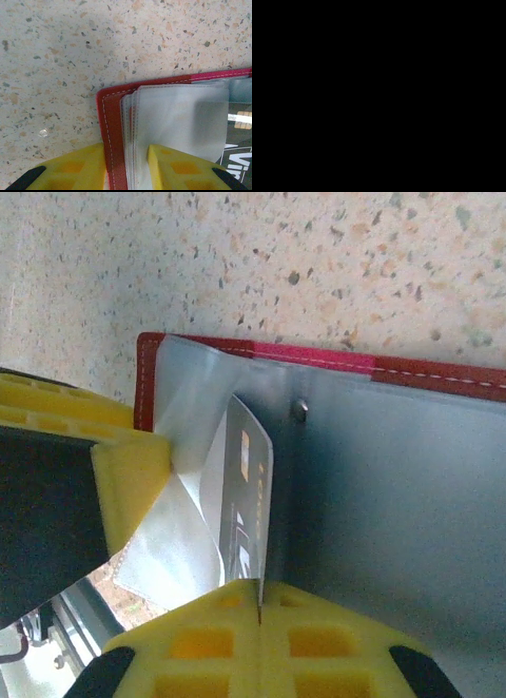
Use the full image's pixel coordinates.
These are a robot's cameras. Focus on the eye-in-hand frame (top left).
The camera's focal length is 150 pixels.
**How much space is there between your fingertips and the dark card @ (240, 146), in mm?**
Roughly 70 millimeters

